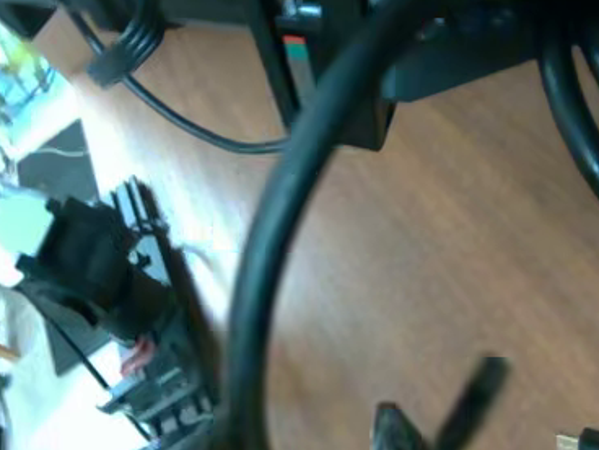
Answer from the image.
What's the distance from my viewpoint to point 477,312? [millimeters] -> 409 millimeters.
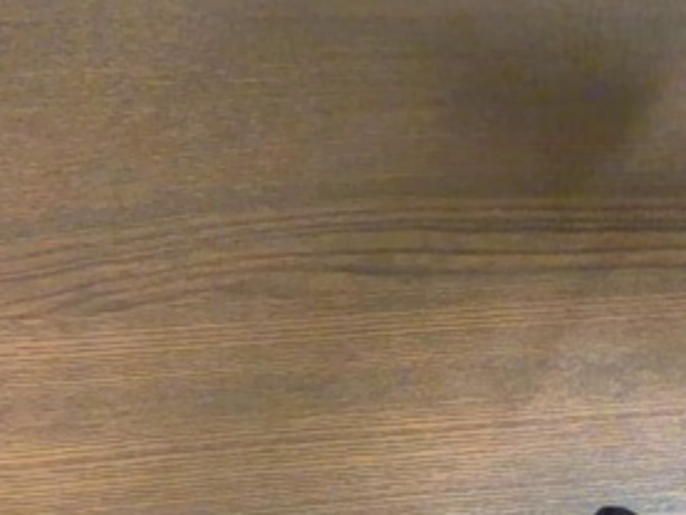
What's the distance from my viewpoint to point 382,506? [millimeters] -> 344 millimeters.
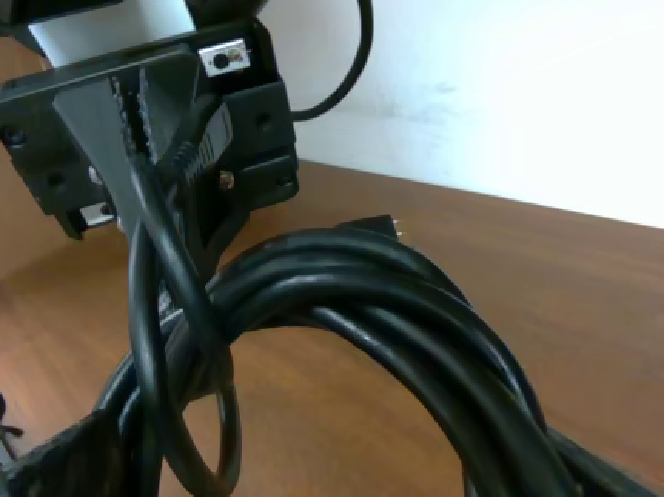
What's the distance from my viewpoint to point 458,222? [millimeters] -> 785 millimeters.
